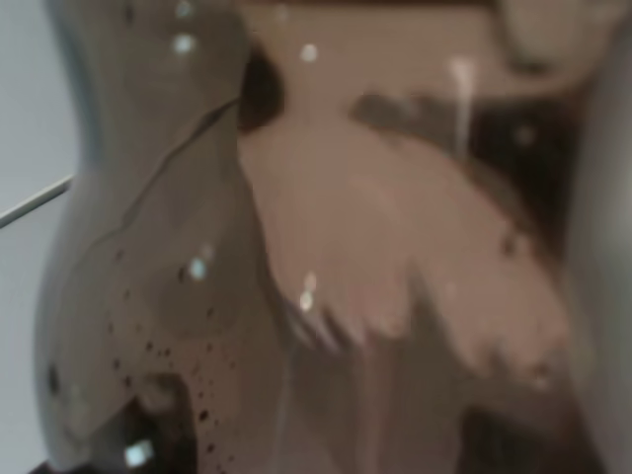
At what distance from the camera does pixel column 17, row 310 appear? Give it in millimeters. No need to be exact.
349
How far from the camera would you say pixel column 58, row 102 is? Give it in millimeters. No need to be exact.
373
Depth of pixel column 53, row 65 from the viewer? Give it in millimeters. No need to be exact.
375
In this picture, how far from the camera is pixel column 26, row 167? Give it in millimeters. No need to be exact.
362
In this picture, how far from the camera is pixel column 43, row 214? Give it in millimeters. No need to be exact.
361
Find out if pixel column 52, row 232 is farther than 200 mm from the camera
(Y/N)
Y
